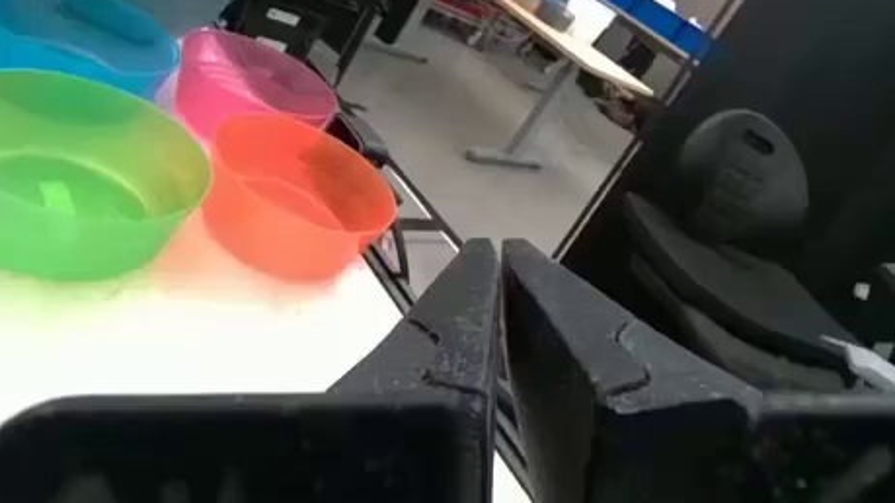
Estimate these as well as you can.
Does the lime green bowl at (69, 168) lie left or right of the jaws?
left
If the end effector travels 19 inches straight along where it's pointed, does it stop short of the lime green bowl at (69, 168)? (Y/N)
N
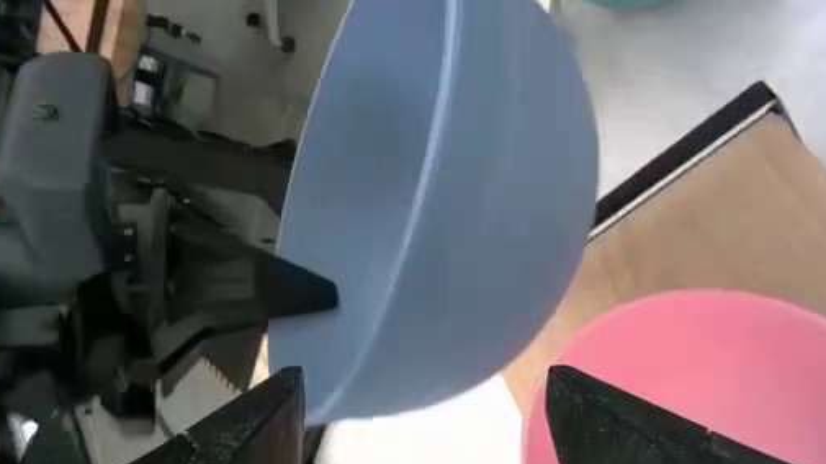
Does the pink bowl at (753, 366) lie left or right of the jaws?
right
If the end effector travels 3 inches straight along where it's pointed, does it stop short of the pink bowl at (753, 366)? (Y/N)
Y
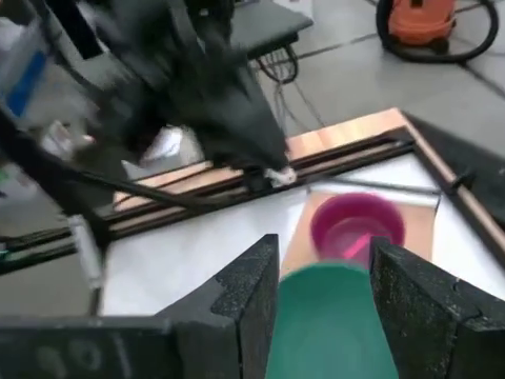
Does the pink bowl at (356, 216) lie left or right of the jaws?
right
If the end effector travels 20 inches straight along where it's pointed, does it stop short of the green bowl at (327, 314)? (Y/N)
N
